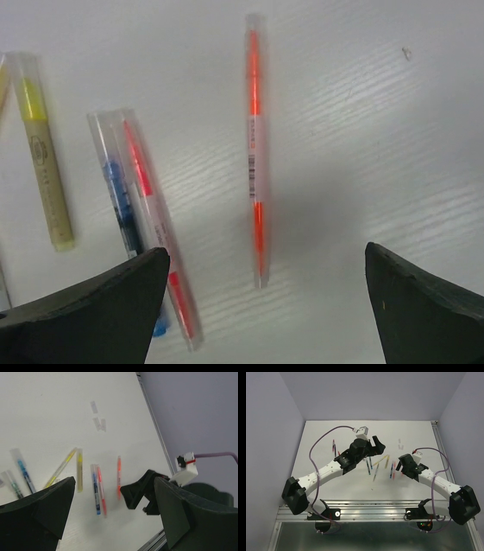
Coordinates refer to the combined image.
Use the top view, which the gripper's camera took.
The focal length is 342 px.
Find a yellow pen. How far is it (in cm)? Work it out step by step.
Position in the image: (43, 164)
Edge pixels: (21, 53), (62, 251)
Size in pixels = sqrt((62 - 21)^2 + (251 - 53)^2) = 202 px
True size: about 12.1 cm
Depth = focal length * true size / size in pixels = 342 * 12.1 / 202 = 20.5 cm
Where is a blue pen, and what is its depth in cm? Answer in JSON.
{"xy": [116, 190], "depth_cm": 20.3}
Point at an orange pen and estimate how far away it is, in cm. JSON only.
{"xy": [255, 147], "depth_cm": 19.8}
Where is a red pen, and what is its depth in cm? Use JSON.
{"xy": [155, 229], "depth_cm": 20.4}
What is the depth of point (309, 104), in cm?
19.3
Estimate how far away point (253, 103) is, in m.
0.193
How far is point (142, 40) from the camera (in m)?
0.194
